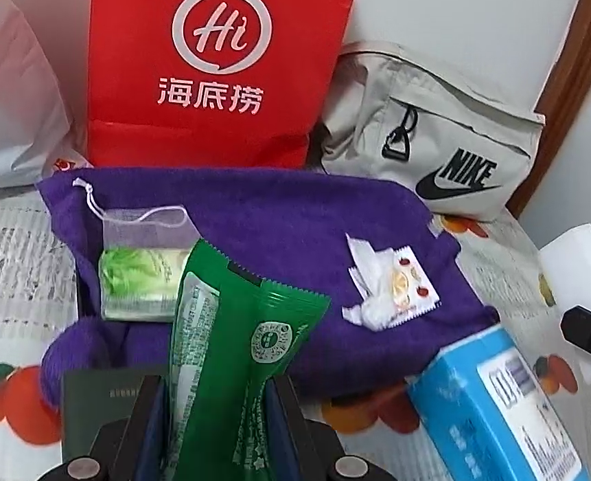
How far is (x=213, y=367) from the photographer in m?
0.100

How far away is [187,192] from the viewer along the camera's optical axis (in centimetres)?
36.4

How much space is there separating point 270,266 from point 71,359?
0.190 metres

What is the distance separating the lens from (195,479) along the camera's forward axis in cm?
9.2

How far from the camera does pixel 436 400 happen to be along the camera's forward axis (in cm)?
27.2

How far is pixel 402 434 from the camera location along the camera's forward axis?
0.276 m

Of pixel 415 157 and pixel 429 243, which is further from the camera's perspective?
pixel 415 157

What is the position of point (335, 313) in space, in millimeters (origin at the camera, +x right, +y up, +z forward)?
(33, -58, 336)

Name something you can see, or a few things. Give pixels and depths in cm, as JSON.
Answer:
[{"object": "green packet", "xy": [222, 422], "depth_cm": 9.9}]

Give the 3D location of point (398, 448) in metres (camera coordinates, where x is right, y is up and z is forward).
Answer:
(0.078, -0.142, 0.266)

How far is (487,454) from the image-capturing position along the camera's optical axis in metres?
0.231

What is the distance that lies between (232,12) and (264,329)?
309 millimetres

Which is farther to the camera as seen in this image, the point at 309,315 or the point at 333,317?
the point at 333,317

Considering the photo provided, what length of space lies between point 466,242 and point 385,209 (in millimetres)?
142

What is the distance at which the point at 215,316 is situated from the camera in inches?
3.99

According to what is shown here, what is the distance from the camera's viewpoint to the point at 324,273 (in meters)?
0.369

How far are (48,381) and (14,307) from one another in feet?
0.274

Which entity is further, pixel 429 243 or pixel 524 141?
pixel 524 141
